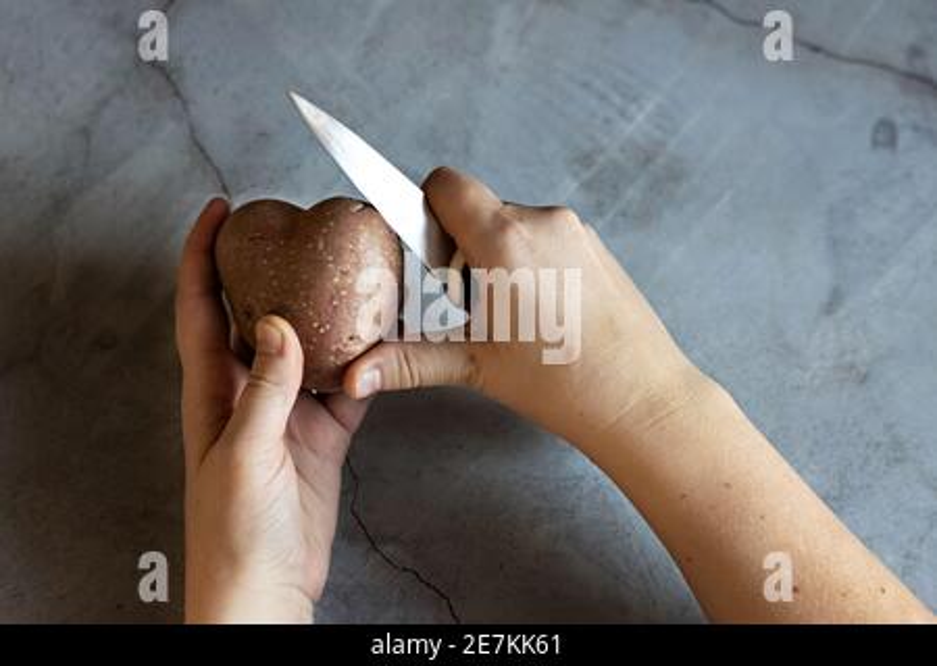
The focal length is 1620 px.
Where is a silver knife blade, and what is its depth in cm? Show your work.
Location: (382, 186)
Endpoints: (294, 92), (448, 265)
Size in the image = sqrt((448 - 294)**2 + (265 - 92)**2) = 232 px
Physical size ~ 9.5 cm
Depth = focal length * physical size / size in the image = 1620 * 9.5 / 232 = 66.3 cm
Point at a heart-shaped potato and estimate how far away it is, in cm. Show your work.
Location: (309, 275)
Endpoints: (240, 207), (375, 342)
Size in the image = sqrt((375 - 240)**2 + (342 - 207)**2) = 191 px
Physical size ~ 7.7 cm
Depth = focal length * physical size / size in the image = 1620 * 7.7 / 191 = 65.3 cm
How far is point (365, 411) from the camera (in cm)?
72.4
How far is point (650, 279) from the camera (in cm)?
75.6
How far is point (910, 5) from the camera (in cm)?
78.1
